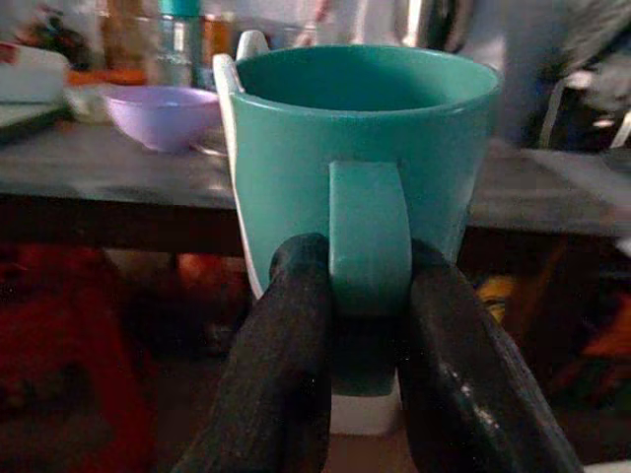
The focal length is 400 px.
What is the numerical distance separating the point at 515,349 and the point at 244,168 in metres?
0.075

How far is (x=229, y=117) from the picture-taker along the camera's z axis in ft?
0.345

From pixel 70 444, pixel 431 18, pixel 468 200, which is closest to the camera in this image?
pixel 468 200

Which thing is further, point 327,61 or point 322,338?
point 327,61

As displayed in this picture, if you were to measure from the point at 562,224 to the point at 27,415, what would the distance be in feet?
3.778

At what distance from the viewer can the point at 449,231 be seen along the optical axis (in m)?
0.111

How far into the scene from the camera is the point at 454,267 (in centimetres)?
7.8

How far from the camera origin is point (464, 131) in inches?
3.50

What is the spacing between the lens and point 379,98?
6.35 inches

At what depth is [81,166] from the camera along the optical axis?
0.447m

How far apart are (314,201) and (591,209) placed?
485 millimetres

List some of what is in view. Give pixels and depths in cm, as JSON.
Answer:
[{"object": "teal ceramic mug", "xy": [367, 163], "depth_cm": 8.4}]

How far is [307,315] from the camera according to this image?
64mm

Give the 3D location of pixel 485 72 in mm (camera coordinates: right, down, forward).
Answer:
(49, -45, 115)

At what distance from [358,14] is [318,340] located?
0.868 m

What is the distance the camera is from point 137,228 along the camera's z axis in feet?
1.363

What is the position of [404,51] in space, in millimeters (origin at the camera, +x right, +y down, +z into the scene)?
(33, -65, 147)

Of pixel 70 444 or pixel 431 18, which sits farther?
pixel 70 444
